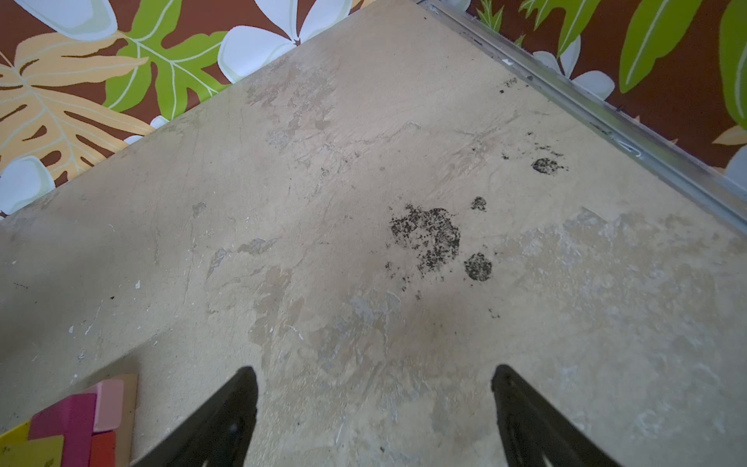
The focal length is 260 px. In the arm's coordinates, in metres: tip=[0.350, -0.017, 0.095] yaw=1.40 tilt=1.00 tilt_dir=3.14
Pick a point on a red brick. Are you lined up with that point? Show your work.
Red brick: at (103, 448)
Spot straight below the gripper: (403, 384)
Offset right in the picture ≈ -0.196 m
Offset up in the picture ≈ -0.033 m
Picture right, in the arm's axes = (cos(yaw), sin(yaw)) = (cos(1.40), sin(1.40)) = (0.170, 0.985)
Picture up, in the arm's axes = (-sin(yaw), cos(yaw)) = (-0.985, 0.170)
Move = offset right · picture right + offset up · picture up = -0.196 · (0.170, 0.985) + (-0.033) · (-0.985, 0.170) = (-0.001, -0.199) m
Goal = tip + move = (0.350, -0.017) + (-0.001, -0.199) = (0.349, -0.216) m
Distance to move = √((-0.001)² + (-0.199)²) = 0.199 m
Lined up (within 0.02 m)? 0.199 ≥ 0.02, so no
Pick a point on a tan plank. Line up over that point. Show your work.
Tan plank: at (130, 408)
Spot straight below the gripper: (403, 384)
Offset right in the picture ≈ -0.207 m
Offset up in the picture ≈ -0.012 m
Picture right, in the arm's axes = (cos(yaw), sin(yaw)) = (cos(1.40), sin(1.40)) = (0.170, 0.985)
Picture up, in the arm's axes = (-sin(yaw), cos(yaw)) = (-0.985, 0.170)
Move = offset right · picture right + offset up · picture up = -0.207 · (0.170, 0.985) + (-0.012) · (-0.985, 0.170) = (-0.023, -0.206) m
Goal = tip + move = (0.350, -0.017) + (-0.023, -0.206) = (0.327, -0.223) m
Distance to move = √((-0.023)² + (-0.206)²) = 0.207 m
Already lined up (within 0.02 m)? 0.207 ≥ 0.02, so no
